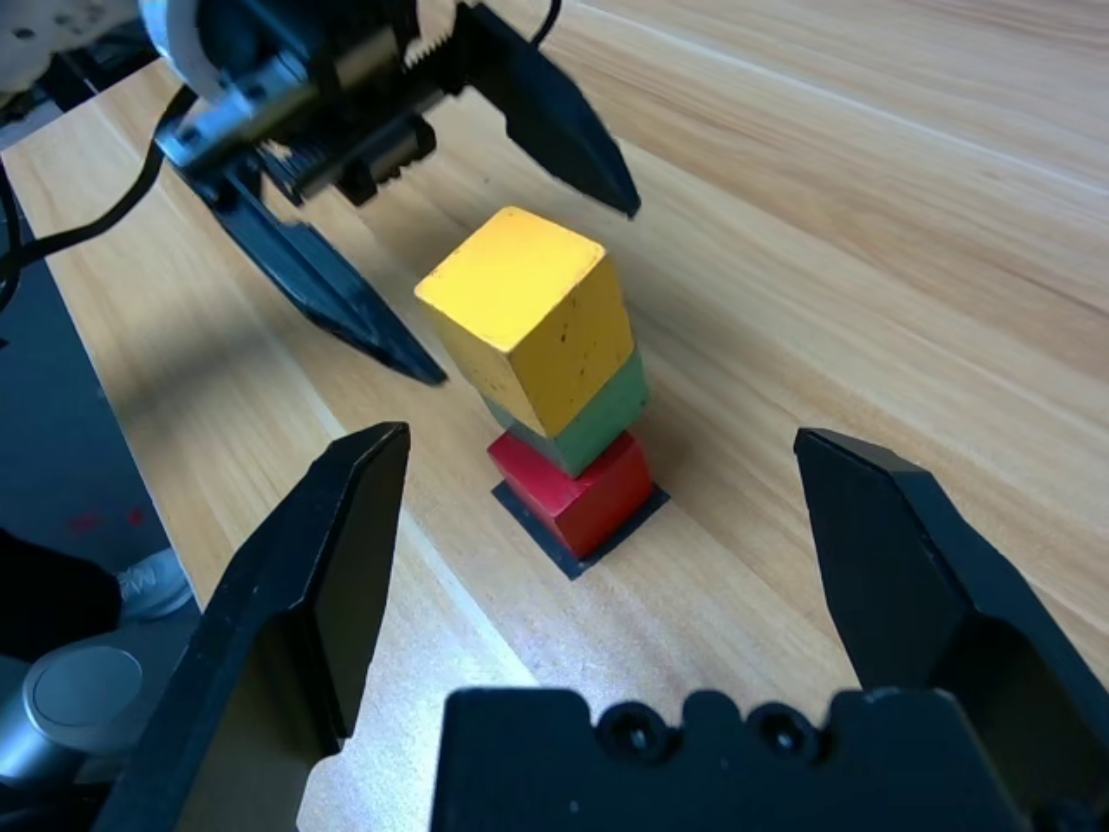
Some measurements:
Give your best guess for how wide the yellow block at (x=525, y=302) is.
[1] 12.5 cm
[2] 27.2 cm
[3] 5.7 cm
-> 3
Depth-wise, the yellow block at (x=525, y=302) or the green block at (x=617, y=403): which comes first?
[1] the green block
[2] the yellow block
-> 2
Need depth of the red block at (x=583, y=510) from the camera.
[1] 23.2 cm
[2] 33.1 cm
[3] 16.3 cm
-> 1
